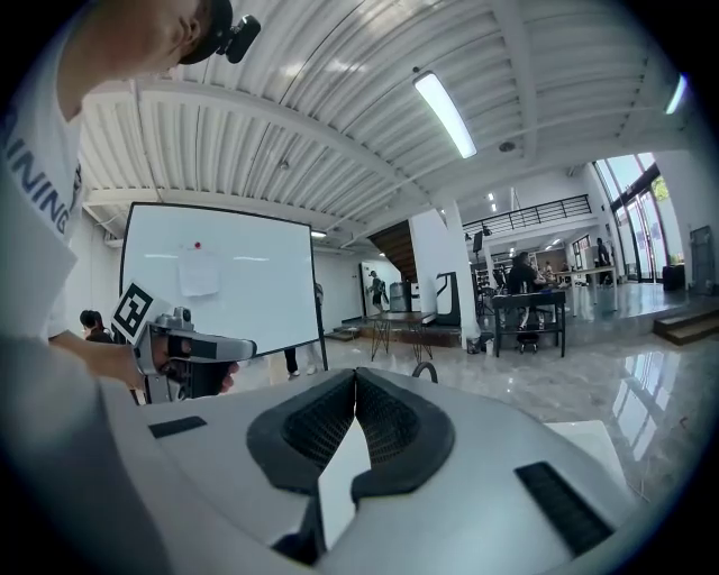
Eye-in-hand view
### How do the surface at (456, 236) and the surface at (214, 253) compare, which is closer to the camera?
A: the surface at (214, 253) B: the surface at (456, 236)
A: the surface at (214, 253)

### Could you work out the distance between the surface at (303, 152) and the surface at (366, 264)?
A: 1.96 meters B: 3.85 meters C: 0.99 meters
B: 3.85 meters

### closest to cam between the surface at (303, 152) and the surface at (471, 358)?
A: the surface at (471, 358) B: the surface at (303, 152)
B: the surface at (303, 152)

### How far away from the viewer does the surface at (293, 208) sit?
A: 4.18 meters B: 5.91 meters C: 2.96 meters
C: 2.96 meters

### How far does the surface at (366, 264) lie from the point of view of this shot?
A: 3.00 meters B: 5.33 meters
B: 5.33 meters

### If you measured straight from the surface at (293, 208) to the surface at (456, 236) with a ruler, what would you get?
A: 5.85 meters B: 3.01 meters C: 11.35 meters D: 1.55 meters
B: 3.01 meters

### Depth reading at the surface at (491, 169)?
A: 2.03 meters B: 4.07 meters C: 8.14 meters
A: 2.03 meters

